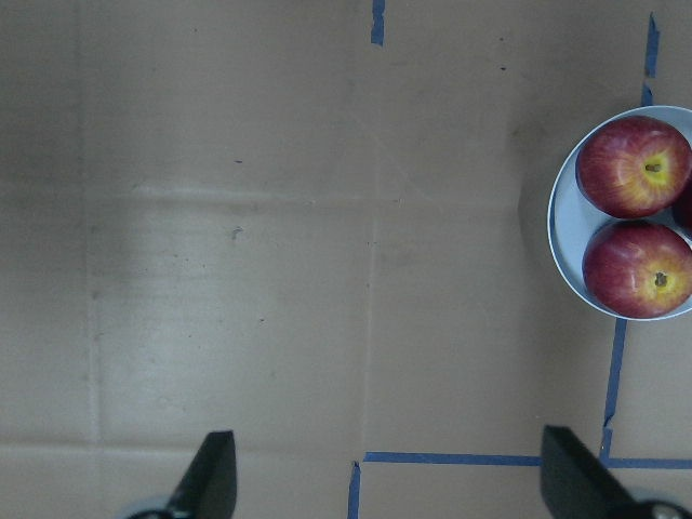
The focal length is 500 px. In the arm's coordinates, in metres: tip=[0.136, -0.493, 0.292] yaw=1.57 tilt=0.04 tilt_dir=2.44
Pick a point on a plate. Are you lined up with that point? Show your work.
Plate: pixel (567, 261)
Going straight down, the gripper lands at: (356, 302)
Offset right in the picture: about 0.184 m
Offset up in the picture: about 0.034 m
Picture right, in the arm's axes = (cos(yaw), sin(yaw)) = (cos(1.57), sin(1.57)) = (0.001, 1.000)
Picture up, in the arm's axes = (-sin(yaw), cos(yaw)) = (-1.000, 0.001)
Move = offset right * picture right + offset up * picture up = 0.184 * (0.001, 1.000) + 0.034 * (-1.000, 0.001) = (-0.034, 0.184) m
New position = tip + move = (0.136, -0.493) + (-0.034, 0.184) = (0.102, -0.309) m
Length of the move = sqrt((-0.034)^2 + 0.184^2) = 0.187 m
Lined up (within 0.02 m)? 0.187 >= 0.02, so no
